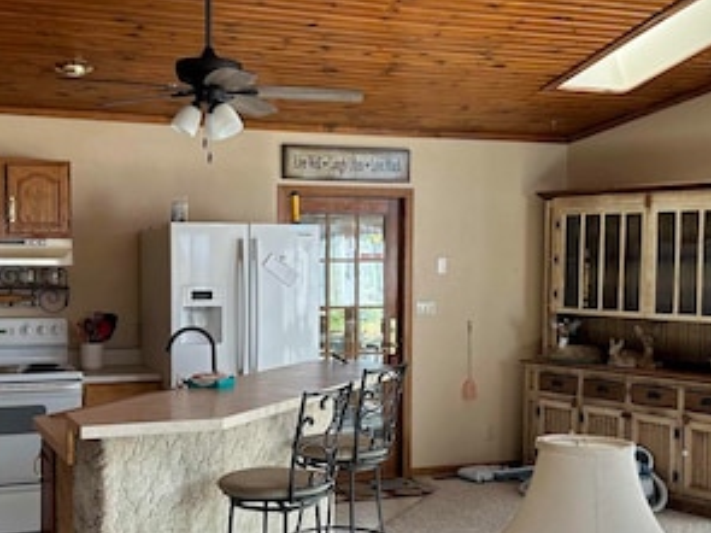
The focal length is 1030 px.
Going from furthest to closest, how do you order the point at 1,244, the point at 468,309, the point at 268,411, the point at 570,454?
the point at 468,309
the point at 1,244
the point at 268,411
the point at 570,454

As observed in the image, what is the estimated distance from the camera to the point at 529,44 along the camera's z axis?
5738 millimetres

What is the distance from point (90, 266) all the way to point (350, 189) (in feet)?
5.99

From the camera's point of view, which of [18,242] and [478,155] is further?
[478,155]

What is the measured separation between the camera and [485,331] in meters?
7.53

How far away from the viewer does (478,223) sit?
748 centimetres

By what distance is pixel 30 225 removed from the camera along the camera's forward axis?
5920 mm

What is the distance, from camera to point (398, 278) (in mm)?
7279

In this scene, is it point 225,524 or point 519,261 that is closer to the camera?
point 225,524

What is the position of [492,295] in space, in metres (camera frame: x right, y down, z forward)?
(1.00, 0.21, 7.53)

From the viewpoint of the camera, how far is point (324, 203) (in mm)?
7063

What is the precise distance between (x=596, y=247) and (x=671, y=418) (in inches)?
52.6

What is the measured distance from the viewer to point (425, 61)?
5.89 m

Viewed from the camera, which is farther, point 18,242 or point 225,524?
point 18,242

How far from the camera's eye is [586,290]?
7.18 meters

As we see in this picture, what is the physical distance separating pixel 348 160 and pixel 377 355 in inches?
53.9

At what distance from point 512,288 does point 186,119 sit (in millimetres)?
4077

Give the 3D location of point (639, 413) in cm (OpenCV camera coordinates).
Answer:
(181, 94, 657)

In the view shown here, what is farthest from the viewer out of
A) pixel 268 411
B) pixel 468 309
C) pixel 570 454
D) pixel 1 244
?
pixel 468 309

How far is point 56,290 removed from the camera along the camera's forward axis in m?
6.32

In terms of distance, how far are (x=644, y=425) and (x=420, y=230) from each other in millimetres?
2017

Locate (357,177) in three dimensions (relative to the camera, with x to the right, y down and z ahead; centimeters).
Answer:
(2, -61, 710)

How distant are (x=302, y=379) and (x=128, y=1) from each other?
1889 millimetres
